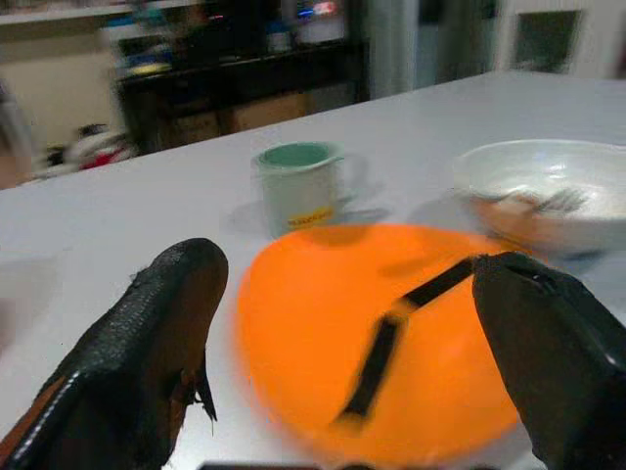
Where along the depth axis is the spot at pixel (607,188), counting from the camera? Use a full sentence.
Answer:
Seen from the camera, the spot at pixel (607,188) lies at a depth of 34.1 centimetres.
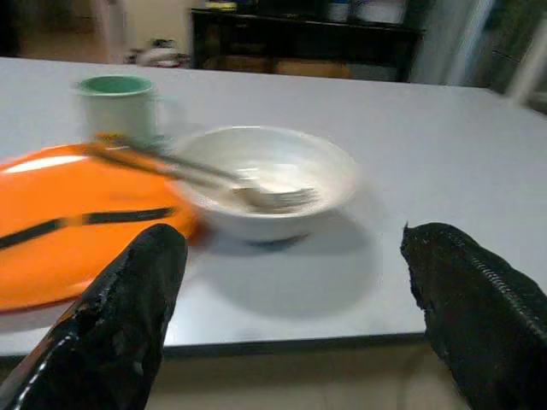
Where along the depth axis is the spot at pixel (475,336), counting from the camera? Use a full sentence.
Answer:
Seen from the camera, the spot at pixel (475,336) lies at a depth of 7.0 centimetres.
